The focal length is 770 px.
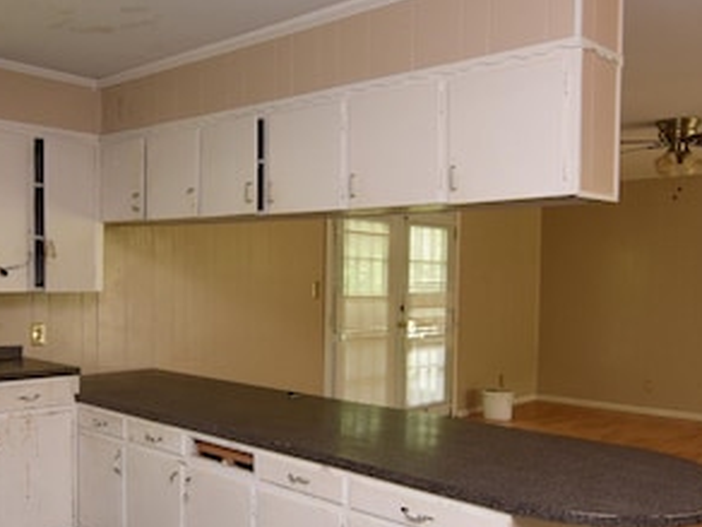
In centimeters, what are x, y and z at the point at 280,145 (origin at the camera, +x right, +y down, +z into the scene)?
(-31, -49, 327)

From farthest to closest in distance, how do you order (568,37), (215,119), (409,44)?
(215,119) → (409,44) → (568,37)

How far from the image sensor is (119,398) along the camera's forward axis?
3494 millimetres

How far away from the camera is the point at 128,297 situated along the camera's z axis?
173 inches

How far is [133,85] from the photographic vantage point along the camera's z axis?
13.3 feet

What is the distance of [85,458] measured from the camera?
3689 mm

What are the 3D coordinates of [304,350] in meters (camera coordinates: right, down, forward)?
(-0.35, 0.64, 5.54)

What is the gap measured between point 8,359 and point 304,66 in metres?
2.19

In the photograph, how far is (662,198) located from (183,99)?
578 cm

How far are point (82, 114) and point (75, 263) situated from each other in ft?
2.73

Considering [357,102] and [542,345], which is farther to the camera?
[542,345]

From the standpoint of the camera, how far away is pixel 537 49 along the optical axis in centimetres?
249

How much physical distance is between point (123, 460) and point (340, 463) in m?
1.40

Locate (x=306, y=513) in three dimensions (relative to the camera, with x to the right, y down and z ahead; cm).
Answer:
(-16, 88, 263)

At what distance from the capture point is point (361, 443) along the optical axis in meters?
2.67

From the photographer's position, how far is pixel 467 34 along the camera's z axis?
106 inches

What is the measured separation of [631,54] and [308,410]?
89.0 inches

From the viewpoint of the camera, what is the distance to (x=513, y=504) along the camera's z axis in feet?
6.73

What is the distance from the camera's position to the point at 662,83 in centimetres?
429

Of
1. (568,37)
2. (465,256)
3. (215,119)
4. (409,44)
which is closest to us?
(568,37)

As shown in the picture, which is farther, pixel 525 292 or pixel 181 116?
pixel 525 292

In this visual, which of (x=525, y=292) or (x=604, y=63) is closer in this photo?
(x=604, y=63)

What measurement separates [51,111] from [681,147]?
399 cm
